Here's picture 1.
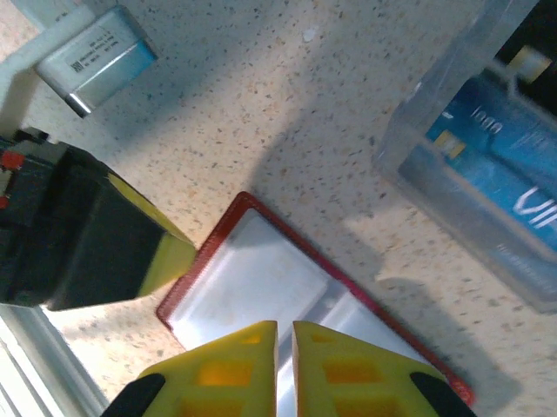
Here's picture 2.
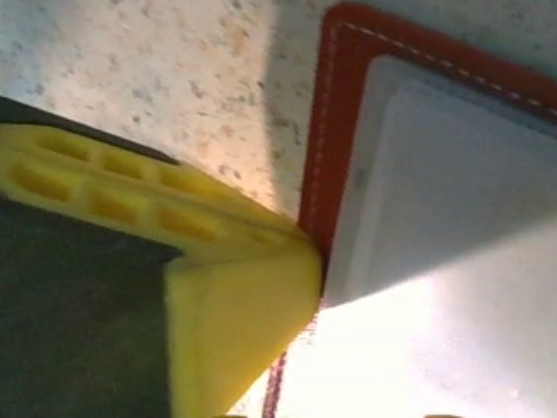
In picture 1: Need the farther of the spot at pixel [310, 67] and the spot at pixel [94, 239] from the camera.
spot at pixel [310, 67]
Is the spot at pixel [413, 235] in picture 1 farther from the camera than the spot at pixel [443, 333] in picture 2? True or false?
true
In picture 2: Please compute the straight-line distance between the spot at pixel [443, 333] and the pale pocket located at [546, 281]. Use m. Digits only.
0.024
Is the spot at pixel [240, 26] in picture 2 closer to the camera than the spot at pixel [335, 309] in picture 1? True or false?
true
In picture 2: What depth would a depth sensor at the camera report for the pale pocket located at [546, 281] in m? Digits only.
0.095
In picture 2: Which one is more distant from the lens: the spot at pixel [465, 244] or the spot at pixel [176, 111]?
spot at pixel [176, 111]
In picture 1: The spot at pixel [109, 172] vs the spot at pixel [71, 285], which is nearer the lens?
spot at pixel [71, 285]
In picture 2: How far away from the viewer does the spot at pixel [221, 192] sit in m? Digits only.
0.132
